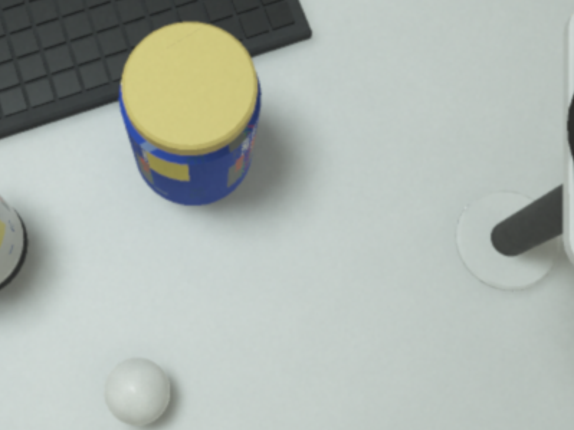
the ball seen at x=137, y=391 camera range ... 19.6 in
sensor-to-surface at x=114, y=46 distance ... 22.2 in
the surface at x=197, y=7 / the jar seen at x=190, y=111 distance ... 6.2 in
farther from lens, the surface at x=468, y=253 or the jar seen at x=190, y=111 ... The surface at x=468, y=253
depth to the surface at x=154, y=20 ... 22.5 in
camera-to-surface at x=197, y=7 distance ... 22.7 in
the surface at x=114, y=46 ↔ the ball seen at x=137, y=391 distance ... 9.0 in
